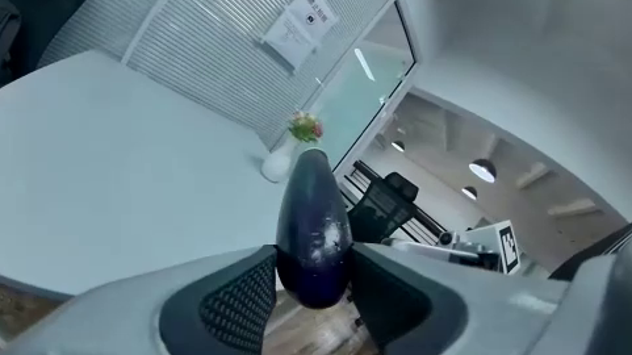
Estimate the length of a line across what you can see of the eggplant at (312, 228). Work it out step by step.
Real span ≈ 4.0 cm
Opposite edges: (277, 228), (350, 228)
Apparent span = 350 - 277 = 73 px
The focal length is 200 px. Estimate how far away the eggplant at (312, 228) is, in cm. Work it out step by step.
Distance = focal length · real span / apparent span = 200 · 4.0 / 73 = 11.0 cm
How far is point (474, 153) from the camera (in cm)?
458.8
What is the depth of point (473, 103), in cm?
175.0
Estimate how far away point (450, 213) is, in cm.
518.8
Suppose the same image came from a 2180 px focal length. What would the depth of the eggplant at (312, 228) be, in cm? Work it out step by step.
Distance = focal length · real span / apparent span = 2180 · 4.0 / 73 = 119.5 cm
